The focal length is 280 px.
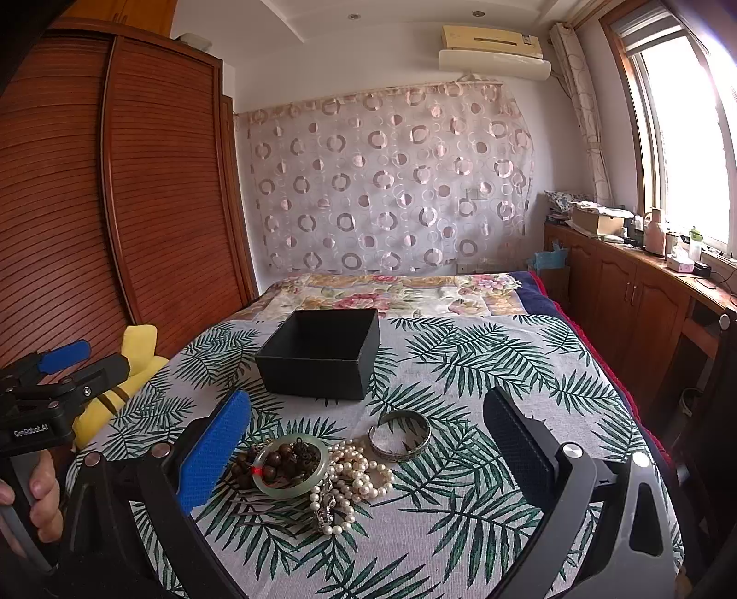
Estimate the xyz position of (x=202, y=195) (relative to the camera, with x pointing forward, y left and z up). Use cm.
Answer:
(108.1, 76.4, 53.6)

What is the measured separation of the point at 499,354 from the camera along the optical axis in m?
0.35

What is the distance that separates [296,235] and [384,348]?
2057 mm

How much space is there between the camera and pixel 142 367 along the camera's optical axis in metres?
0.56

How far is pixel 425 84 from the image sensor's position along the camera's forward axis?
159.4 cm

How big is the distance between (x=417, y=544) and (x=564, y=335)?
1.190 feet

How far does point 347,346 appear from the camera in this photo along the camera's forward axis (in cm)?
40.6

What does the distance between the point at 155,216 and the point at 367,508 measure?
3.793ft

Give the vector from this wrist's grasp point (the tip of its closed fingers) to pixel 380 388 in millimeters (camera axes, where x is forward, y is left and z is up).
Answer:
(196, -15, -55)

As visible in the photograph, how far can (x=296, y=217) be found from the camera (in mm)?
2187

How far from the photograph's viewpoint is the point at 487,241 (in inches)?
78.78

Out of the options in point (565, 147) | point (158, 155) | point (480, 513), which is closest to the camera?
point (480, 513)

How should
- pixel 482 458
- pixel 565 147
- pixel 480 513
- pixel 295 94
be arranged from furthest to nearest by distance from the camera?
pixel 295 94 → pixel 565 147 → pixel 482 458 → pixel 480 513

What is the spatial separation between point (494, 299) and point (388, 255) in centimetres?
116.5

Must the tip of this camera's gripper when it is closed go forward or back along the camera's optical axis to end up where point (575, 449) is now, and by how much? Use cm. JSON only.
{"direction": "back", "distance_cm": 7.3}

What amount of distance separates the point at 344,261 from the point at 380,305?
3.652ft

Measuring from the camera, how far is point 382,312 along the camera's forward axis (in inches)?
46.73

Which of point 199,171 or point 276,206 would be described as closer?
point 199,171

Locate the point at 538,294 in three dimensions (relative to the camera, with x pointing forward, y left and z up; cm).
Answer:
(115.4, -80.2, 7.6)

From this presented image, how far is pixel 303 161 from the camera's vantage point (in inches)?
78.29

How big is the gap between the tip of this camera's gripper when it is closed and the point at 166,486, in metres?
0.10

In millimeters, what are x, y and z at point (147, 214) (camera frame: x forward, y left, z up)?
(778, 820, 362)

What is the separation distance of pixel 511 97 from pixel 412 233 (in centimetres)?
142.4

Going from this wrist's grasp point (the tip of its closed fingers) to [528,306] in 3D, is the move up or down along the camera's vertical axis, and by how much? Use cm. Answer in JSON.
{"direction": "up", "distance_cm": 5.5}

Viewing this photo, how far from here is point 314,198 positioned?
2.11m

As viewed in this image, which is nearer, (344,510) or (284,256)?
(344,510)

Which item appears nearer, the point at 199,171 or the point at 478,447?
the point at 478,447
